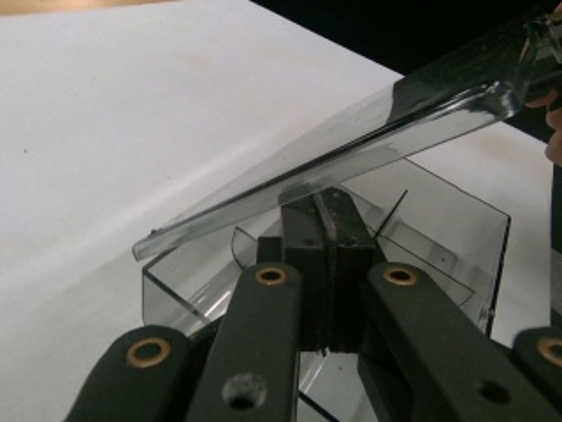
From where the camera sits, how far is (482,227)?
240mm

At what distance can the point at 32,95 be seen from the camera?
27.0 cm

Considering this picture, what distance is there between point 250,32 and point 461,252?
388 mm

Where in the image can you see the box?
[443,238]

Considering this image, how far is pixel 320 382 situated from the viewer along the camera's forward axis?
17.0 cm

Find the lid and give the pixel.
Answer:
(339, 150)

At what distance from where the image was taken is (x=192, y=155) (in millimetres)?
269

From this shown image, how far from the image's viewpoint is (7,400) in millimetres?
134

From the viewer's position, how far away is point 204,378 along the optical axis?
0.051m

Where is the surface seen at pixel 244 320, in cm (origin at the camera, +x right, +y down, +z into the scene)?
(-0.6, 1.8, 6.2)

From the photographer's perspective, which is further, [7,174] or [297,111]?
[297,111]

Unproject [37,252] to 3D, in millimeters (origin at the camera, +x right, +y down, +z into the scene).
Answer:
(-118, 20, 181)

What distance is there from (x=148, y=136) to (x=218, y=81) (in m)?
0.121

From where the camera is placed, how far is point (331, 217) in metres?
0.095

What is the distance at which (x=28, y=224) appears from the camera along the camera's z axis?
0.626ft

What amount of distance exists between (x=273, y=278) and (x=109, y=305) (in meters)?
0.126

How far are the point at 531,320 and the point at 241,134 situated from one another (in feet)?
0.780

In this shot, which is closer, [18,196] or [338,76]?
[18,196]

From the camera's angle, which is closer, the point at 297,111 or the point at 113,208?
the point at 113,208
